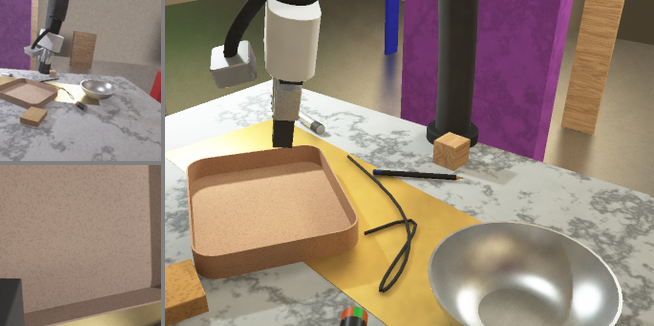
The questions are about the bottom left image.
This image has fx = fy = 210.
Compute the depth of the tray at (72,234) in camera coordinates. Around 20.4 cm
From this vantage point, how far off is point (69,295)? Around 21.7 cm
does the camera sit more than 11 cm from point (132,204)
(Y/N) Y
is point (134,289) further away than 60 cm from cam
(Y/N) N
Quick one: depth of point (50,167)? Around 18.5 cm
